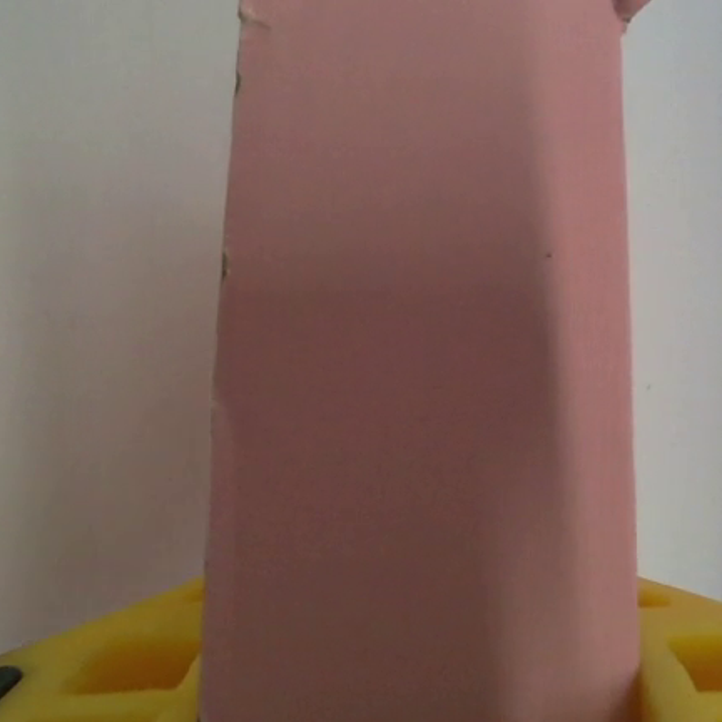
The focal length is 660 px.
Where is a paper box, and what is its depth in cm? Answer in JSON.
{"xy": [423, 363], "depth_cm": 6.1}
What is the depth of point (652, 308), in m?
0.343
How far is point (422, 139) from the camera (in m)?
0.063
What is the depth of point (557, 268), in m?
0.064
